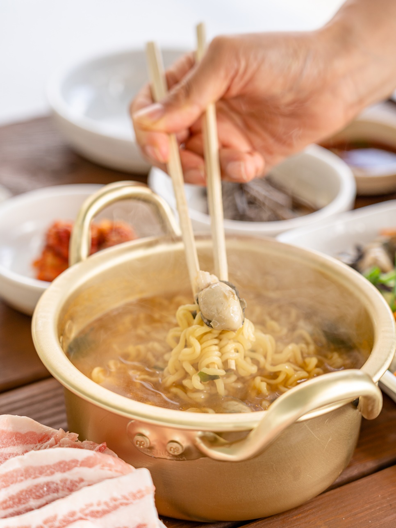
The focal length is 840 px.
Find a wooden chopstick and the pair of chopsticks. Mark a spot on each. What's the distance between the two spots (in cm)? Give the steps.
Wooden chopstick: pixel (213, 172), depth ~ 45.3 cm
Pair of chopsticks: pixel (209, 171), depth ~ 45.5 cm
Difference in the image plane ~ 0.2 cm
Depth difference = 45.5 - 45.3 = 0.2 cm
Total distance = sqrt(difference in the image plane**2 + depth difference**2) = sqrt(0.2**2 + 0.2**2) = 0.3 cm
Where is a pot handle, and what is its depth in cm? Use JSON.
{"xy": [295, 410], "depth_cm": 32.4}
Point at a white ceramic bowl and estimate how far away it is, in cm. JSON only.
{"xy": [291, 173], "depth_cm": 65.7}
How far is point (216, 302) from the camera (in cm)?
38.4
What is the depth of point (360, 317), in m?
0.41
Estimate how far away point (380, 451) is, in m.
0.41
